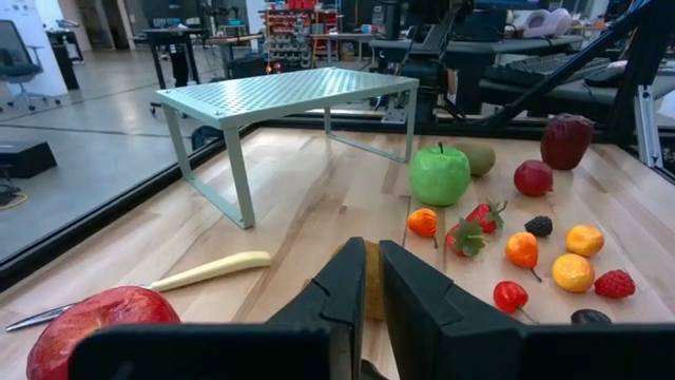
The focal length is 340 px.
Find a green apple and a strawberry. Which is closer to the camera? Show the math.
Green apple: at (439, 165), depth ≈ 34.6 cm
Strawberry: at (615, 285), depth ≈ 23.6 cm
Comparison: 23.6 < 34.6
Closer: strawberry
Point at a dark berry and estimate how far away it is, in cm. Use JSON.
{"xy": [540, 226], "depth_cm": 29.8}
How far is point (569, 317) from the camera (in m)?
0.230
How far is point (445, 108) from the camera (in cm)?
61.3
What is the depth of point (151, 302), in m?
0.194
